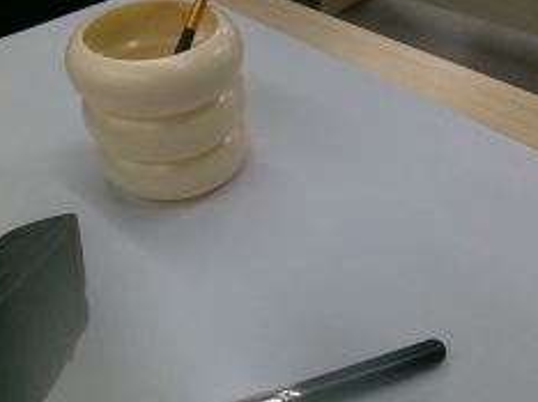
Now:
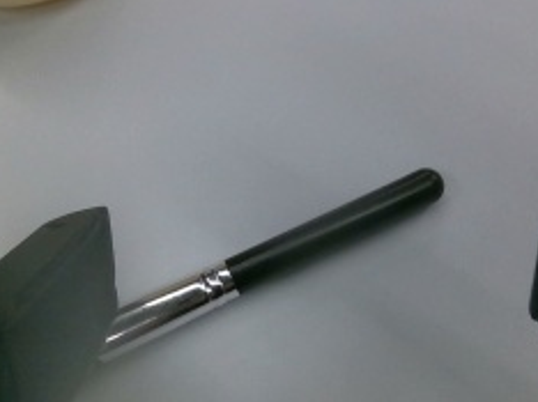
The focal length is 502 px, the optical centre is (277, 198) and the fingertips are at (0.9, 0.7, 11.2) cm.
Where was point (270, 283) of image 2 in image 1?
out of view
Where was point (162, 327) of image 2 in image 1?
out of view
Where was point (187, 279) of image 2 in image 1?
[266, 393]
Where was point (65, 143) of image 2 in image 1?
[179, 291]
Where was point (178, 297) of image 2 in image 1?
out of view
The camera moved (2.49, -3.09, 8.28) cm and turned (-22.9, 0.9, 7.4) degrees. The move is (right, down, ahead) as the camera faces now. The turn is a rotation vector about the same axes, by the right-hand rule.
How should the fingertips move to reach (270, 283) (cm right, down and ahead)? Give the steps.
Match in image 1: out of view, so can't triangulate
Estimated depth ~ 16.0 cm
Right of the camera = (x - centre x) * depth / focal length = (270 - 277) * 16.0 / 502 = -0.2 cm
Down from the camera = (y - centre y) * depth / focal length = (283 - 198) * 16.0 / 502 = 2.7 cm
Offset = (right, down, depth) - fingertips = (-0.2, 2.7, 16.0) - (0.9, 0.7, 11.2) = (-1.1, 2.0, 4.8) cm
Is that point where the fingertips would close? no
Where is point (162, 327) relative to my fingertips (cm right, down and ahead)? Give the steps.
Match in image 1: out of view, so can't triangulate
Estimated depth ~ 15.0 cm
Right of the camera = (x - centre x) * depth / focal length = (162 - 277) * 15.0 / 502 = -3.4 cm
Down from the camera = (y - centre y) * depth / focal length = (327 - 198) * 15.0 / 502 = 3.9 cm
Offset = (right, down, depth) - fingertips = (-3.4, 3.9, 15.0) - (0.9, 0.7, 11.2) = (-4.3, 3.2, 3.8) cm
Is that point where the fingertips would close? no
